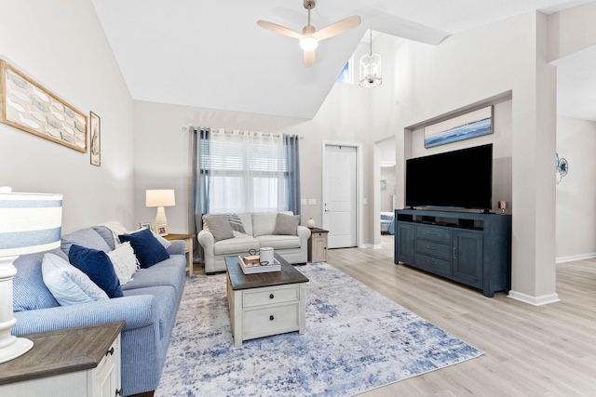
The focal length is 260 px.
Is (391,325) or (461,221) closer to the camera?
(391,325)

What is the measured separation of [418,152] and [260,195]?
291 cm

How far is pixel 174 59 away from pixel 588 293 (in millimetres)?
6012

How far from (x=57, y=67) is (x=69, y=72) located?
19 cm

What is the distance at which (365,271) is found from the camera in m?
3.99

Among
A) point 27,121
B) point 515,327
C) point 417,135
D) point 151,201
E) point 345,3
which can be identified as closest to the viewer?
point 27,121

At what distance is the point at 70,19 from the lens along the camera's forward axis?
90.0 inches

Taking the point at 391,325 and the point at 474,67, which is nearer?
the point at 391,325

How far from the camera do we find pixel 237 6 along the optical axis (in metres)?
2.99

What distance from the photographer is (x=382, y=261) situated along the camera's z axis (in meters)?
4.55

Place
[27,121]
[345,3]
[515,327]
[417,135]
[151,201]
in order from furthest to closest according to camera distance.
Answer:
[417,135]
[151,201]
[345,3]
[515,327]
[27,121]

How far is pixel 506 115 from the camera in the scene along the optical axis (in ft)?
10.5

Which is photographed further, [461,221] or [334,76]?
[334,76]

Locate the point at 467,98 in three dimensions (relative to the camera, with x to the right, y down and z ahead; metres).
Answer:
(2.26, -1.35, 3.47)

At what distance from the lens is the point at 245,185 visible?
4.75 meters

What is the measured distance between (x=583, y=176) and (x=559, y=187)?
2.28 ft

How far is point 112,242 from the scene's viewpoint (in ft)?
8.11

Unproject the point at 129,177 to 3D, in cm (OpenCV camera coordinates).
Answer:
(-263, -34, 406)

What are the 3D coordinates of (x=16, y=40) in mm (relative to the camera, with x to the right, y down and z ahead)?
(-1823, -1024, 1677)

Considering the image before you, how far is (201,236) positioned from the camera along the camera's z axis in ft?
12.7

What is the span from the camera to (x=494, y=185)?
11.0ft

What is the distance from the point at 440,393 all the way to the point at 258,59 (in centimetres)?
413

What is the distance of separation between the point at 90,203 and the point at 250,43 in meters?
2.76
